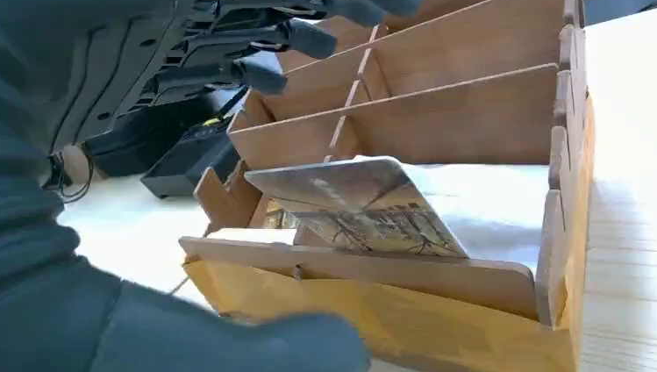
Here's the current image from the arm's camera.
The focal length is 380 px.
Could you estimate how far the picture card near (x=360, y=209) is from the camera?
The camera is 4.7 in from the picture card near (x=360, y=209).
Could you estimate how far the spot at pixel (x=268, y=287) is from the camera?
The camera is 7.8 in from the spot at pixel (x=268, y=287).
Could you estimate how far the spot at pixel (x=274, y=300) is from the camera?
The camera is 8.0 in from the spot at pixel (x=274, y=300).
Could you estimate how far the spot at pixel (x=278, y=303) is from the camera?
The camera is 8.0 in from the spot at pixel (x=278, y=303).
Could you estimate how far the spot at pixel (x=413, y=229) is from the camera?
The camera is 4.7 in from the spot at pixel (x=413, y=229).
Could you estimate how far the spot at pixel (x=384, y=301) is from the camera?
The camera is 6.0 in from the spot at pixel (x=384, y=301).
